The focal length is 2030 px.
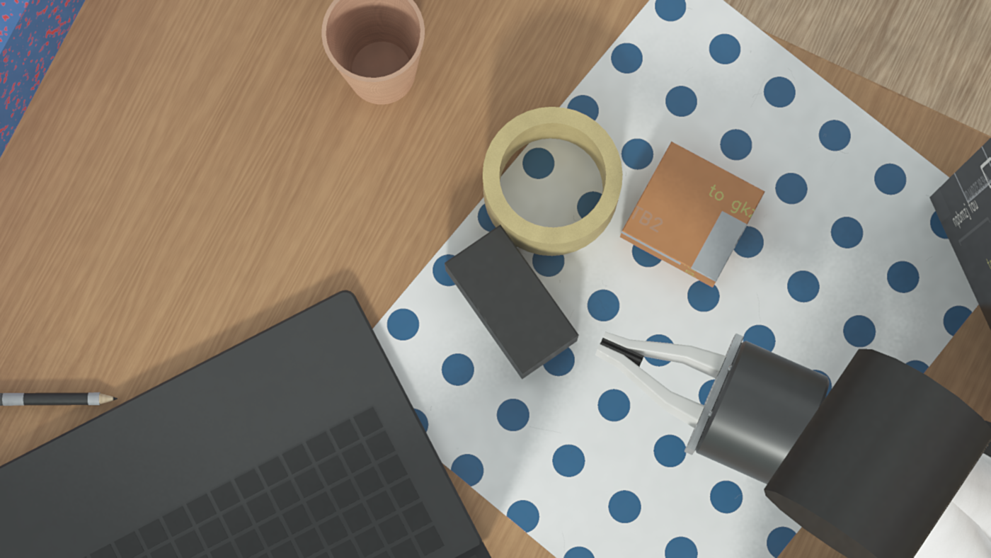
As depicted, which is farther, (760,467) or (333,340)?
(333,340)

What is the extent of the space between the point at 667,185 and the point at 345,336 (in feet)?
0.840

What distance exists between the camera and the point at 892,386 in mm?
1076

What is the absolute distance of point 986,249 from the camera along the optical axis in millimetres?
1406

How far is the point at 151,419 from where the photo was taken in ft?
4.764

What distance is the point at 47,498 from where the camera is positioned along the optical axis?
4.734 ft

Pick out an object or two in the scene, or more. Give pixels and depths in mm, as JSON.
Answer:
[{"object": "box", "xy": [691, 214], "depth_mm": 1461}, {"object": "pen", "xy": [54, 399], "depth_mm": 1458}]

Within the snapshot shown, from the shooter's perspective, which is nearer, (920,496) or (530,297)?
(920,496)

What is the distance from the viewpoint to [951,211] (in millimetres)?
1450

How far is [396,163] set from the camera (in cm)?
149.5

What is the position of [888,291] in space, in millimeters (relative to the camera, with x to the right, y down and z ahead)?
(286, 9, 1478)

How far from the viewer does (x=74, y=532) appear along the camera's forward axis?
1439 millimetres

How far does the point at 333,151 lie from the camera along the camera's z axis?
1496 millimetres

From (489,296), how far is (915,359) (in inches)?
12.32

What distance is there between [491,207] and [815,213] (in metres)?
0.242

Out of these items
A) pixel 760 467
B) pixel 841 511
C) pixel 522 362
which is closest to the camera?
pixel 841 511

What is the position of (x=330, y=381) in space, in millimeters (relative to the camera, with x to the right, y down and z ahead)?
(-118, 73, 1456)

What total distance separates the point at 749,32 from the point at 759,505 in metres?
0.350
